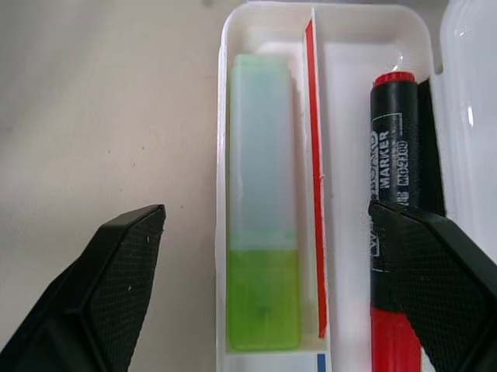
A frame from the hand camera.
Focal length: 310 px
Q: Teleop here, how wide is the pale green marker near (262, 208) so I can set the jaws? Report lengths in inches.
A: 1.1 inches.
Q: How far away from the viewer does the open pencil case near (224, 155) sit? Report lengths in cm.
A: 12.7 centimetres.
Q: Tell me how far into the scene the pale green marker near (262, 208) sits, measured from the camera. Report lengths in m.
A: 0.125 metres.
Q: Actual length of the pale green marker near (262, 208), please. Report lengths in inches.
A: 4.7 inches.
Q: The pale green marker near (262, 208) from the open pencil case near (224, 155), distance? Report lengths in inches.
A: 1.1 inches.
